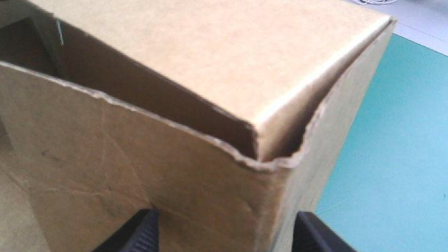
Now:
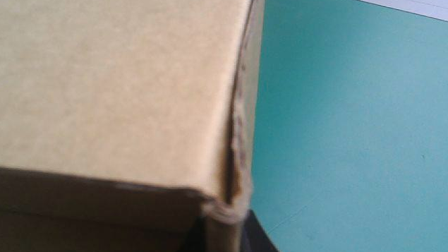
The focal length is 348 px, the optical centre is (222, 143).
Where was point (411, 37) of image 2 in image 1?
out of view
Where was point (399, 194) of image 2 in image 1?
[409, 223]
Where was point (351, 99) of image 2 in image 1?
[386, 131]
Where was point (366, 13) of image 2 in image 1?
[421, 58]
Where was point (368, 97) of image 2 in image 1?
[403, 133]
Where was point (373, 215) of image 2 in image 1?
[380, 235]
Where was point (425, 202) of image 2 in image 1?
[432, 236]
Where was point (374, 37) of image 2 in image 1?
[423, 81]
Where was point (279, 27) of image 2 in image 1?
hidden
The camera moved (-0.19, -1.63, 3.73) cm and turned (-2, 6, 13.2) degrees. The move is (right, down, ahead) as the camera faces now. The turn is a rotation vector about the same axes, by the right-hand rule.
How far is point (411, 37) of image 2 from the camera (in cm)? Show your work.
Same point in image 1: out of view, so can't triangulate
Estimated depth ≈ 39.5 cm
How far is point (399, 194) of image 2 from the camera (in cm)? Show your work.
Same point in image 1: (409, 223)
Lens distortion: small
With the camera's turn undone = (409, 223) rotated by (2, -6, -13.2) degrees = (375, 169)
Shift in y = 169 - 194 = -25 px
Pixels from centre = 169 - 143 = 26 px
Depth = (focal length · move down - pixels from centre · move ahead) / shift = (348 · (-1.63) - 26 · 3.73) / (-25) = (-567.24 - 96.98) / (-25) = -664.22 / (-25) = 26.6 cm
